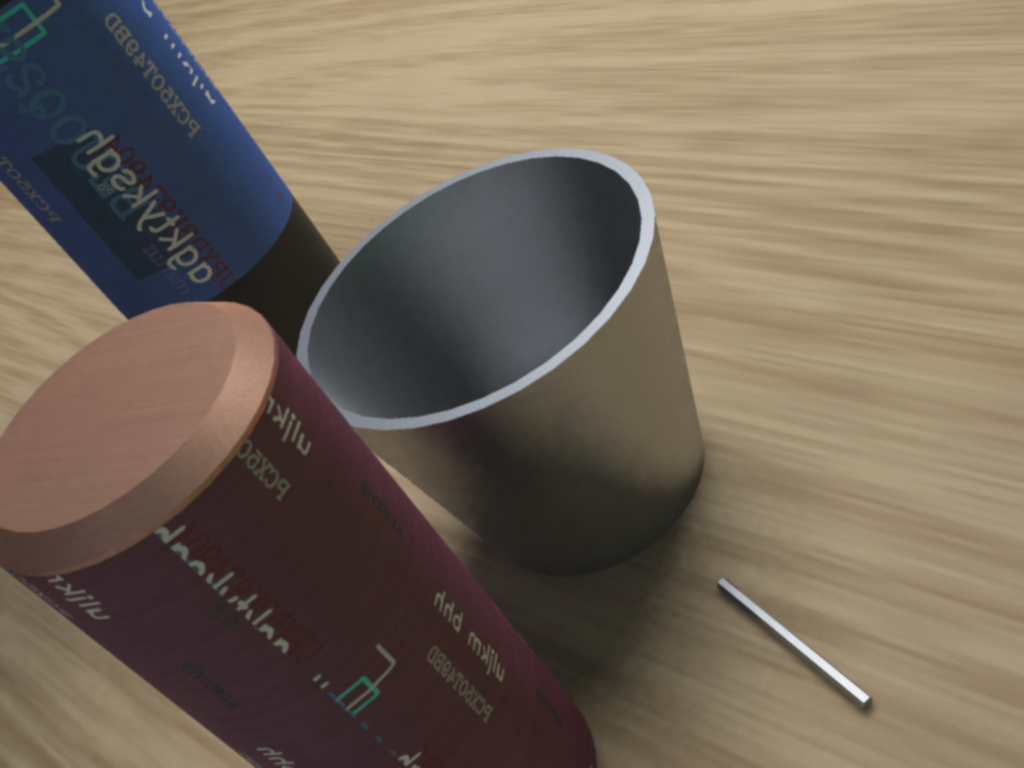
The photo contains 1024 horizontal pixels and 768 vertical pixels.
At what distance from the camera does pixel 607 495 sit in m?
0.26

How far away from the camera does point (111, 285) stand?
1.251 feet

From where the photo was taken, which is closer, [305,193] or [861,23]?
[861,23]

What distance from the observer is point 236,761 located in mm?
291

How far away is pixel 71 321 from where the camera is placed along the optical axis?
514mm

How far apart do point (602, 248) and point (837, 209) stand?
9.1cm

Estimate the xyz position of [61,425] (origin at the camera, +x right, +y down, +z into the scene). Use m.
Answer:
(-0.069, 0.006, 0.170)

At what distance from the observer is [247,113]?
594 mm

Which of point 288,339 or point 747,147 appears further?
point 288,339

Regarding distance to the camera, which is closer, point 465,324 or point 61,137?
point 465,324

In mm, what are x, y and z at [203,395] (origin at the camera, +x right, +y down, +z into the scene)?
(-44, 2, 158)

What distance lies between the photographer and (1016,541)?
0.24 metres

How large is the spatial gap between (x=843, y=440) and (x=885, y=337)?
3.5 centimetres

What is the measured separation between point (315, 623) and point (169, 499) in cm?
3.3

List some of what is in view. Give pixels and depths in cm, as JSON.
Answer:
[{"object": "cup", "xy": [493, 319], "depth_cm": 30.9}]

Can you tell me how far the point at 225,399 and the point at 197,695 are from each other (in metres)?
0.05

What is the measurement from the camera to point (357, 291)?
0.29 metres

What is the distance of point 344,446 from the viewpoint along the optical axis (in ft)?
0.58
